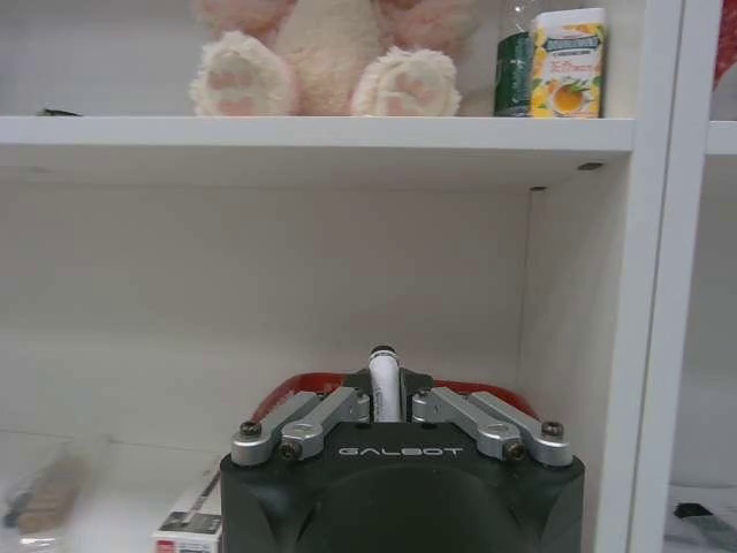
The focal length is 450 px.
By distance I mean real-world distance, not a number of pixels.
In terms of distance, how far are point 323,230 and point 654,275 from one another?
13.33 inches

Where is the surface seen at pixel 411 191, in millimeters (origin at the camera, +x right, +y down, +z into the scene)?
(54, -97, 496)

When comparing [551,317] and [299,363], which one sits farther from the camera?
[299,363]

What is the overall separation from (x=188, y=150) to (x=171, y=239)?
0.882 feet

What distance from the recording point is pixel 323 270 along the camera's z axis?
51.8 cm

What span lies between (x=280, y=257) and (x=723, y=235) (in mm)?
474

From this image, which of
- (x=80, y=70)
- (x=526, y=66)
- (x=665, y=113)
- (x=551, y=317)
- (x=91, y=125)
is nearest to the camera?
(x=665, y=113)

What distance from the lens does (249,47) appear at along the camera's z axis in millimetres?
289

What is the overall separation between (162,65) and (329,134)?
1.204ft

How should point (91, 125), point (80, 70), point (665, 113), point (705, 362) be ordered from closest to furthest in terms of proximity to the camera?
point (665, 113) < point (91, 125) < point (705, 362) < point (80, 70)

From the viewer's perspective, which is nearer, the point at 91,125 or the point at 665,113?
the point at 665,113

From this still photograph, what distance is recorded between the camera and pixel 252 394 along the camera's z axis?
1.780 ft

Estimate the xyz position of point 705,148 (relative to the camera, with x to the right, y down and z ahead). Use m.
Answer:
(0.187, -0.072, 0.244)

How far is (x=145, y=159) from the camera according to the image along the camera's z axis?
34.1cm

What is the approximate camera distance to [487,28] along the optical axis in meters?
0.460

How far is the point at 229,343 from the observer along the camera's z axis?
540 millimetres

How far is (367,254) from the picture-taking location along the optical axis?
0.510 m

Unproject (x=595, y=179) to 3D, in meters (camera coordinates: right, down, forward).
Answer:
(0.157, -0.068, 0.301)

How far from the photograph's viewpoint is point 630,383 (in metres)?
0.260

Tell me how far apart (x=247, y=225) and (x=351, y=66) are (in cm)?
23.2

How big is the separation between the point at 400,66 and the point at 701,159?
0.183m

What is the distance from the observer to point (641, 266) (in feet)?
0.829

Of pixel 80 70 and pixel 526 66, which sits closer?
pixel 526 66
